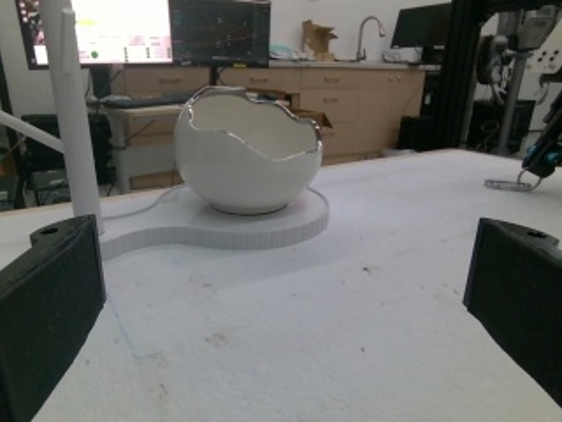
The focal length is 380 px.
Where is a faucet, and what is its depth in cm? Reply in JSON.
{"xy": [371, 18], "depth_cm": 312.1}
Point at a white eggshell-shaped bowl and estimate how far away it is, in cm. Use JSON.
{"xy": [260, 138], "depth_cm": 39.4}
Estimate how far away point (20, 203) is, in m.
1.40
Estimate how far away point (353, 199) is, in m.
0.43
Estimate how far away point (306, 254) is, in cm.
29.9
